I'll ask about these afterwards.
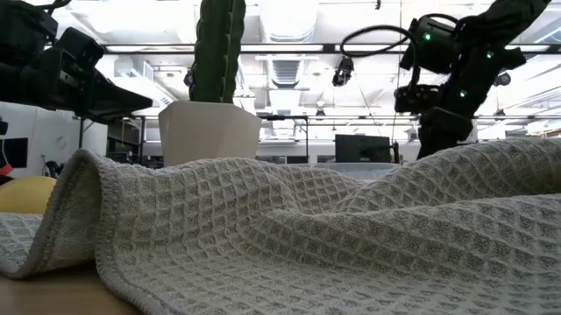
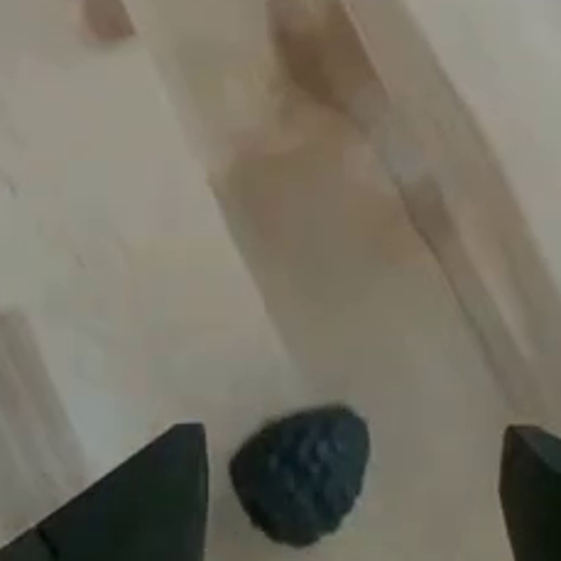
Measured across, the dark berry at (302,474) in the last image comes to 2.5cm.
